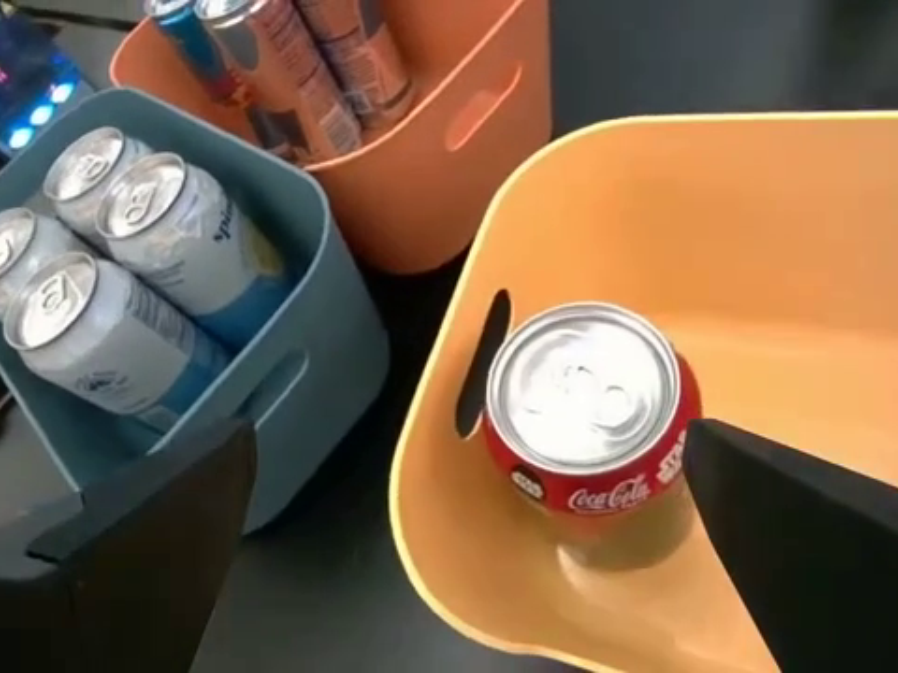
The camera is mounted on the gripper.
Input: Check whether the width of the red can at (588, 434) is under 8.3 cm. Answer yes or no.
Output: Yes.
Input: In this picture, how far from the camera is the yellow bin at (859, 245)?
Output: 22 cm.
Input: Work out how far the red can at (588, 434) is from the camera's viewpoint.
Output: 17 cm.
